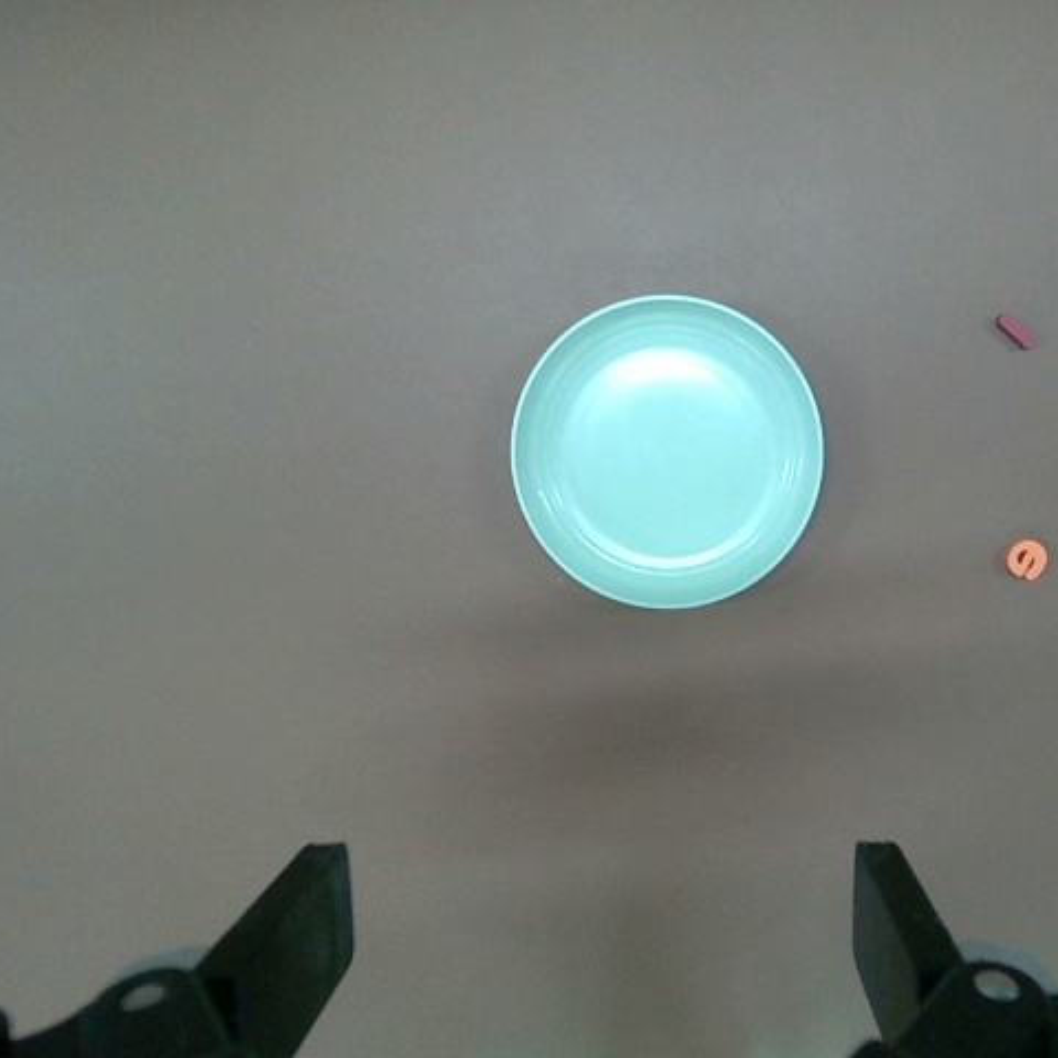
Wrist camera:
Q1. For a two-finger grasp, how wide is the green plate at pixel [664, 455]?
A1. Around 0.197 metres across.

